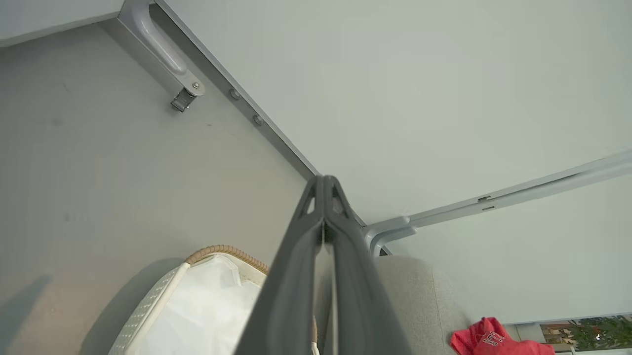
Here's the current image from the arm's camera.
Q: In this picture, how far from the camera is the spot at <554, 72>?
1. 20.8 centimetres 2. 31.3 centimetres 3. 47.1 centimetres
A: 3
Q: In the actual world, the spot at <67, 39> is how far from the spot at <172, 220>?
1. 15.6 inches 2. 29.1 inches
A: 1
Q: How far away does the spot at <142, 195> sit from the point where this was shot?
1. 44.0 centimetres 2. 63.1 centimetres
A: 1
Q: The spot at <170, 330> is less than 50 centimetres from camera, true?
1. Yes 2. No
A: 1
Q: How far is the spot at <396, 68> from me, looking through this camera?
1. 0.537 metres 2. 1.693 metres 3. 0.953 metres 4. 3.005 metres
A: 1
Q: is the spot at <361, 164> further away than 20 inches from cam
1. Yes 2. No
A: 1
